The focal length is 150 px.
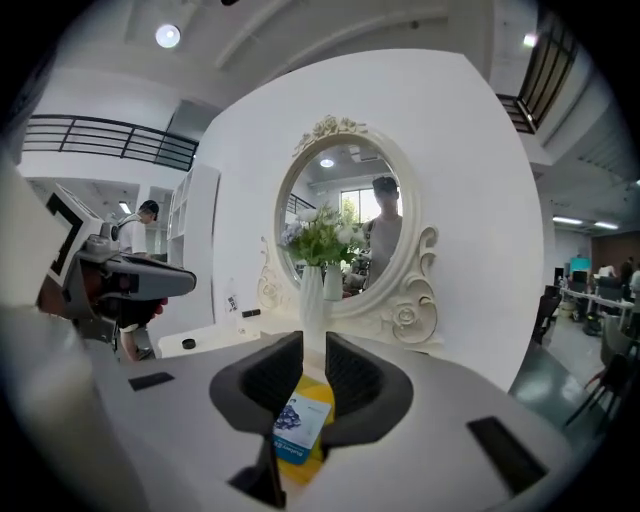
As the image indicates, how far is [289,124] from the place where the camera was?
577 mm

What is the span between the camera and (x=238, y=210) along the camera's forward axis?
0.85 metres

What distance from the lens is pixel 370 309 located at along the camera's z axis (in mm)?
396

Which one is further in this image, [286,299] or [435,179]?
[286,299]

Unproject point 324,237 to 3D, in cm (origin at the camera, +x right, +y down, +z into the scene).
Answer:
(1.9, -5.4, 37.7)

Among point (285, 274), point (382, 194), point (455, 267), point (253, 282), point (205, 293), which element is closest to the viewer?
point (455, 267)

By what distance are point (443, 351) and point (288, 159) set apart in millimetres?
854

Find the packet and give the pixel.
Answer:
[300,421]

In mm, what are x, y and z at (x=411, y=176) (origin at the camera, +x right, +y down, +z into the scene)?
(251, -219, 332)

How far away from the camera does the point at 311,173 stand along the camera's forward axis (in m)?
0.55

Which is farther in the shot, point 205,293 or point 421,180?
point 205,293

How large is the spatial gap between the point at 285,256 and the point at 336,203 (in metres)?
0.28

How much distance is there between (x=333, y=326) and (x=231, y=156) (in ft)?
4.64

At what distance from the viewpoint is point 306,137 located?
1.586 ft

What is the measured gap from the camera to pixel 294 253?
16.69 inches

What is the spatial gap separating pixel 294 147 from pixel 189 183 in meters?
1.14

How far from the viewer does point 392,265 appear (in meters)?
0.36

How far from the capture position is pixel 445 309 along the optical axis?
30.1cm
